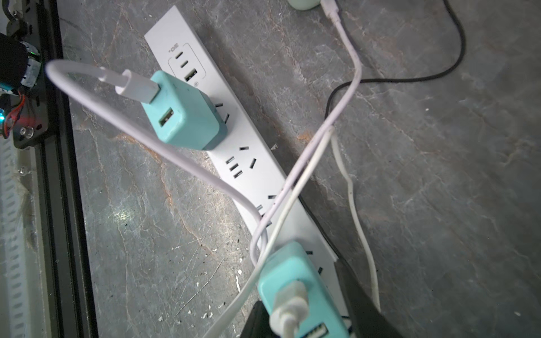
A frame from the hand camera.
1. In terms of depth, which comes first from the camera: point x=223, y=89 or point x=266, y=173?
point x=266, y=173
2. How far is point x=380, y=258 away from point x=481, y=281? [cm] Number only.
9.3
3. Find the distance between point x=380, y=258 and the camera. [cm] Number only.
16.3
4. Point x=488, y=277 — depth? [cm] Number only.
16.7
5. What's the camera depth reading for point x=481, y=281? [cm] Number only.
16.6
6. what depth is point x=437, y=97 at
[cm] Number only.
18.0
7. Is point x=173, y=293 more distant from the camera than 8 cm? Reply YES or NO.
YES.
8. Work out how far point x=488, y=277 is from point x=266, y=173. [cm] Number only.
21.4
